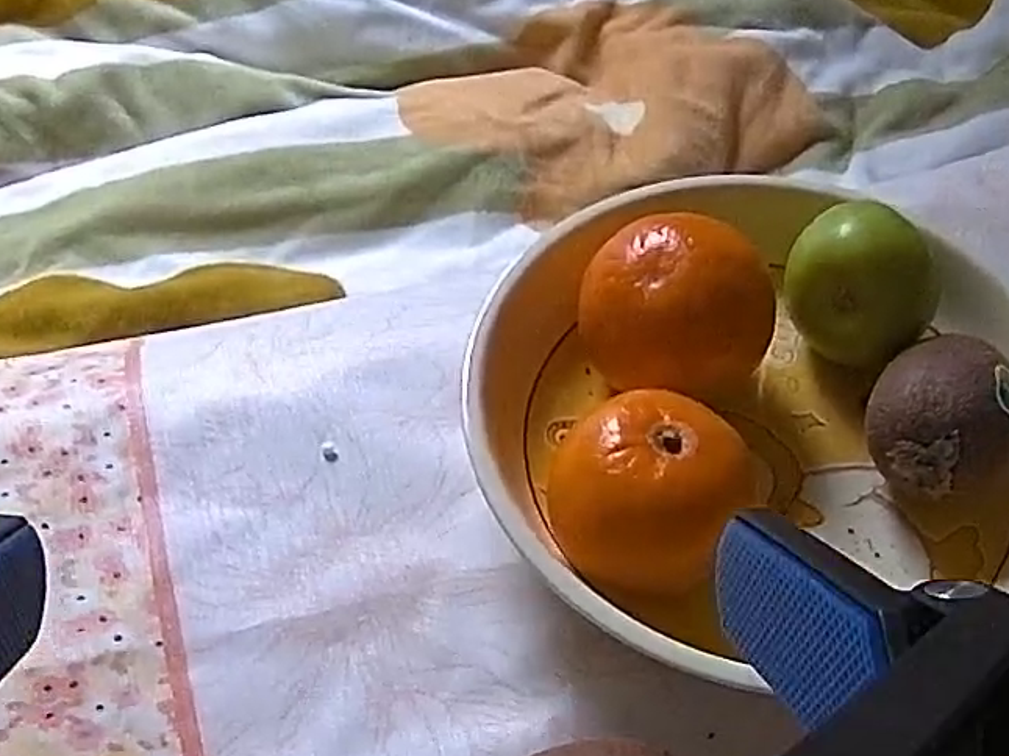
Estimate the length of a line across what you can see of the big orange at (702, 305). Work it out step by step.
Physical size ≈ 6.1 cm
Edges: (578, 294), (775, 313)
Apparent size = √((775 - 578)² + (313 - 294)²) = 198 px
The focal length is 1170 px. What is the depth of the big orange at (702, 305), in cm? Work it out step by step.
Distance = focal length · physical size / apparent size = 1170 · 6.1 / 198 = 36.0 cm
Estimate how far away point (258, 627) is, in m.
0.320
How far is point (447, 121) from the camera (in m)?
0.749
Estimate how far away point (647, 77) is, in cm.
78.8
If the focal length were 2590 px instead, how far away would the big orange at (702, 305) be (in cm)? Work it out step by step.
Distance = focal length · physical size / apparent size = 2590 · 6.1 / 198 = 79.8 cm
